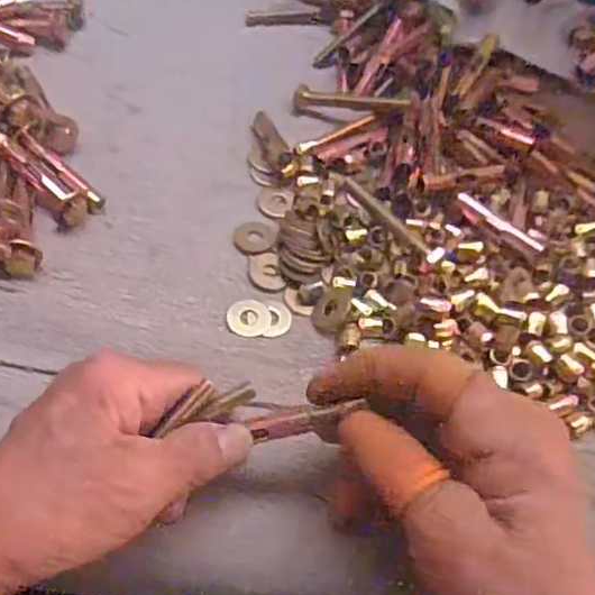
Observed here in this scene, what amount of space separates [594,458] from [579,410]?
0.070ft

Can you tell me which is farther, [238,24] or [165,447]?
[238,24]

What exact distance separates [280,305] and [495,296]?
0.10 metres

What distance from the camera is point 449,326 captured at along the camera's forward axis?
1.010ft

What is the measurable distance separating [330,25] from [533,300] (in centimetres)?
21.6

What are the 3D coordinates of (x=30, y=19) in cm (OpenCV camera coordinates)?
(-15.8, -15.9, 37.5)

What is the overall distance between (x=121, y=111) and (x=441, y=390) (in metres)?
0.25

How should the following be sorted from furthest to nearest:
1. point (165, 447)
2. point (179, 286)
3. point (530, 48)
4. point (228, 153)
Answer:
point (530, 48), point (228, 153), point (179, 286), point (165, 447)

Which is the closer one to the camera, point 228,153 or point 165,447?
point 165,447

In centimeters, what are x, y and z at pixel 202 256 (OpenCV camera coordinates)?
(-5.0, -1.9, 32.5)

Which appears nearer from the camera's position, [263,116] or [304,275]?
[304,275]

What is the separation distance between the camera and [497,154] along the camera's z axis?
1.220ft

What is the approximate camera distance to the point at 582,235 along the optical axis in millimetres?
351

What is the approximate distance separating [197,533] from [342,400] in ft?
0.28

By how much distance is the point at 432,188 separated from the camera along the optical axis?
35.6cm

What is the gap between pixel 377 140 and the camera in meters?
0.38

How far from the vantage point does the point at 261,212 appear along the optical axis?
1.132 ft

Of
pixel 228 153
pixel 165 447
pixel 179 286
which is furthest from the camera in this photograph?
pixel 228 153

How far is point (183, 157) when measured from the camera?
1.174ft

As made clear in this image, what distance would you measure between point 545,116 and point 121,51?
0.24 m

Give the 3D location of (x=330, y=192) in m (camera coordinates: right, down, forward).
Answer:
(0.012, -0.052, 0.352)

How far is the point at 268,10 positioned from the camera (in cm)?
42.9

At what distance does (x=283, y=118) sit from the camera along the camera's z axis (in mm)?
381
